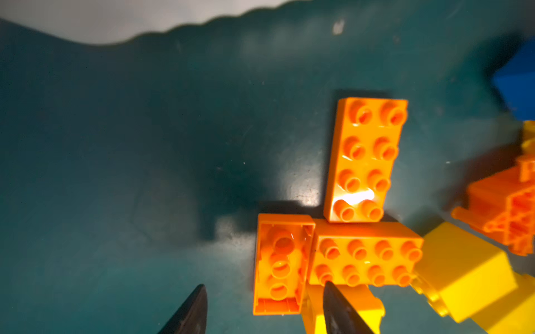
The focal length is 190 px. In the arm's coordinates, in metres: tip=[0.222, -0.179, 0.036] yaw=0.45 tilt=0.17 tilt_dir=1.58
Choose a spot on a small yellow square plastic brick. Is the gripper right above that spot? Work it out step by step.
Small yellow square plastic brick: at (463, 272)
Where the gripper would land: (259, 264)
Error right in the image ≈ 0.118 m
Error up in the image ≈ -0.002 m
Image right, in the arm's axes = (cos(yaw), sin(yaw)) = (cos(0.45), sin(0.45)) = (0.900, 0.435)
Image up, in the arm's axes = (-sin(yaw), cos(yaw)) = (-0.435, 0.900)
Move = error right * image right + error up * image up = 0.118 * (0.900, 0.435) + (-0.002) * (-0.435, 0.900) = (0.107, 0.050) m
Target = tip + move = (0.222, -0.179) + (0.107, 0.050) = (0.329, -0.129) m
Distance to move = sqrt(0.107^2 + 0.050^2) = 0.118 m
Lined up (within 0.02 m)? 0.118 >= 0.02, so no
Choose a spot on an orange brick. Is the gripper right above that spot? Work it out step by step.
Orange brick: at (370, 120)
Where the gripper would land: (259, 264)
Error right in the image ≈ 0.056 m
Error up in the image ≈ 0.076 m
Image right, in the arm's axes = (cos(yaw), sin(yaw)) = (cos(0.45), sin(0.45)) = (0.900, 0.435)
Image up, in the arm's axes = (-sin(yaw), cos(yaw)) = (-0.435, 0.900)
Move = error right * image right + error up * image up = 0.056 * (0.900, 0.435) + 0.076 * (-0.435, 0.900) = (0.017, 0.093) m
Target = tip + move = (0.222, -0.179) + (0.017, 0.093) = (0.239, -0.086) m
Distance to move = sqrt(0.017^2 + 0.093^2) = 0.095 m
Lined up (within 0.02 m)? 0.095 >= 0.02, so no
